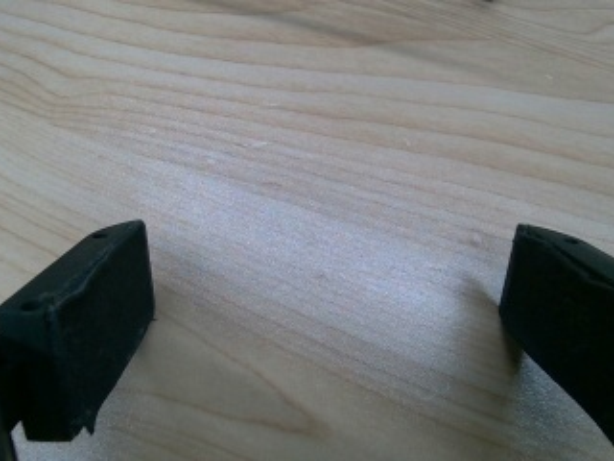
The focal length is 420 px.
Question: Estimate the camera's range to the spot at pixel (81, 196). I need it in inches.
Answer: 4.4 inches.

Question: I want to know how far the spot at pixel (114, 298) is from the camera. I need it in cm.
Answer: 7.3 centimeters.

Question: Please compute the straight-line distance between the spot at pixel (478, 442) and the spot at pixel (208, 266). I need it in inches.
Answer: 2.9 inches.

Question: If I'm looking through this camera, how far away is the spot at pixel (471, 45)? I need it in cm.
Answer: 14.2 centimeters.

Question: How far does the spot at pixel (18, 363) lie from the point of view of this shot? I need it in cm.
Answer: 5.9 centimeters.

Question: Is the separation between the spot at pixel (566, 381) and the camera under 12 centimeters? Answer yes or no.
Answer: Yes.

